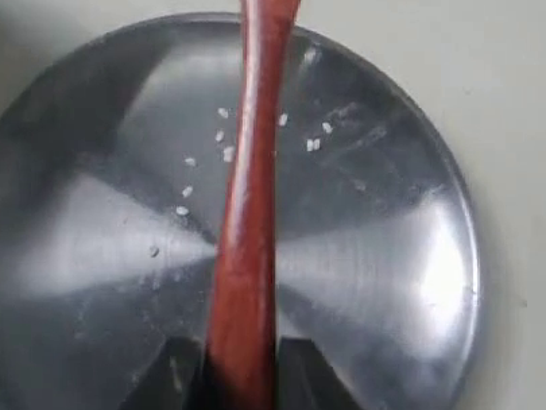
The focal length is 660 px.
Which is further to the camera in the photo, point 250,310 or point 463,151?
point 463,151

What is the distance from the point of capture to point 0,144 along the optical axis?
24.7 cm

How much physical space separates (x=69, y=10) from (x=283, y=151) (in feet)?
0.364

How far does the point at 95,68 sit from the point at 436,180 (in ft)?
0.480

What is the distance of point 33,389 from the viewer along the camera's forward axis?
0.229 m

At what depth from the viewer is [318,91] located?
28.7cm

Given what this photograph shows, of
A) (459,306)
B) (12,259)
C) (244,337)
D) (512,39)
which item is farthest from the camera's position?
(512,39)

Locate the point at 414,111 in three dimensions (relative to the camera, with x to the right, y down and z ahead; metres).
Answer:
(0.059, -0.039, 0.283)

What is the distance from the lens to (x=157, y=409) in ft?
0.291

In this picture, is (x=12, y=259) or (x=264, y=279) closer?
(x=264, y=279)

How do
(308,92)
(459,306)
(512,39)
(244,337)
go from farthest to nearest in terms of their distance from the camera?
1. (512,39)
2. (308,92)
3. (459,306)
4. (244,337)

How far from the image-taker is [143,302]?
253 millimetres

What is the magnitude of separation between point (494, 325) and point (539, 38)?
14.4 centimetres

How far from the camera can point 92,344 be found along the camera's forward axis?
0.243 meters

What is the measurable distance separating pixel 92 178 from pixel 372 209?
11.5 cm

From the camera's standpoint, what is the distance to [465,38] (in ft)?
1.056

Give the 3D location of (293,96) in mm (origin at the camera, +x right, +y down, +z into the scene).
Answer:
(9, -47, 286)

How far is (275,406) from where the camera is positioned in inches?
4.36

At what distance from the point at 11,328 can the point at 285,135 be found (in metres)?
0.132

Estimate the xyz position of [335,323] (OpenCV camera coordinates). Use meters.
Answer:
(0.024, 0.047, 0.263)

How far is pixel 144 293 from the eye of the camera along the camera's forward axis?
0.254 metres

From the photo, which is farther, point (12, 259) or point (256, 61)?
point (12, 259)

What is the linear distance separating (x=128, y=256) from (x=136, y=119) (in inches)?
2.25
